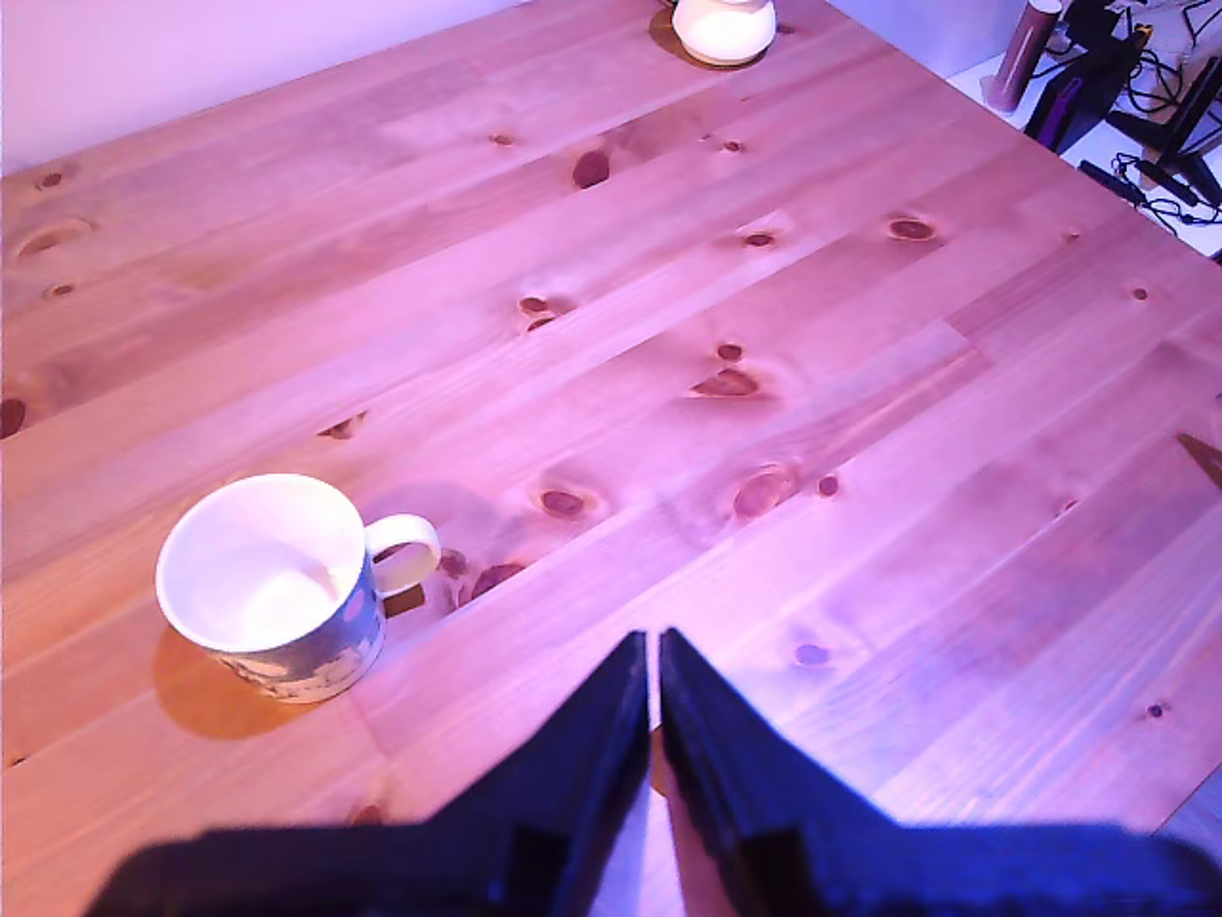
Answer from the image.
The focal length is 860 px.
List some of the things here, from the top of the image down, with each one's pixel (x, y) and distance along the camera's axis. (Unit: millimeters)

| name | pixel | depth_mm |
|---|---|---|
| black cable | [1171, 79] | 1251 |
| black plastic device | [1085, 92] | 1105 |
| pink cylinder | [1005, 102] | 1177 |
| black cable | [1163, 211] | 1079 |
| white ceramic mug | [279, 577] | 429 |

